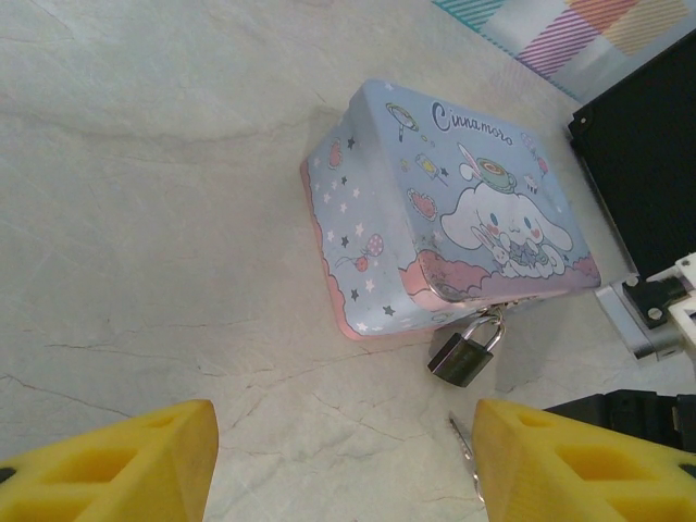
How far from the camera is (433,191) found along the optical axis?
0.218m

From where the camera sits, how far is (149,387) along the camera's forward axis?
177mm

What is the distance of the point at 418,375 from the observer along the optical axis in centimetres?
26.1

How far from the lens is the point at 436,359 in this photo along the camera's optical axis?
0.260 m

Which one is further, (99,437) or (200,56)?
(200,56)

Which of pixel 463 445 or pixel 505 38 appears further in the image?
pixel 505 38

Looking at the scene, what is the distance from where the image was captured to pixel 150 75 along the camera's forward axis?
242 millimetres

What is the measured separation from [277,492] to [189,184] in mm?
158

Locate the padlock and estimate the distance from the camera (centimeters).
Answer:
(465, 352), 25.4 centimeters

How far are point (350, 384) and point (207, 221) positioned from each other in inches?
4.57

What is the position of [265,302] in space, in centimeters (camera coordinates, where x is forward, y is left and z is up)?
(22.4, 4.0, -2.1)

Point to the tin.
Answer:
(435, 207)

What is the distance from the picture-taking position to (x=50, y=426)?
0.153m

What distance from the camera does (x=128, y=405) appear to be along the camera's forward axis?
0.557 ft

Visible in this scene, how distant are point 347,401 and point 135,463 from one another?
0.559 ft

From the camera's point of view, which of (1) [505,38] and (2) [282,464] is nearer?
(2) [282,464]

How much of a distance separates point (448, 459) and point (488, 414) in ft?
0.609

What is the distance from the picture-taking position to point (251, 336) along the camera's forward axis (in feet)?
0.693

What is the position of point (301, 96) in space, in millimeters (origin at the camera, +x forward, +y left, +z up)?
(310, 29, 121)
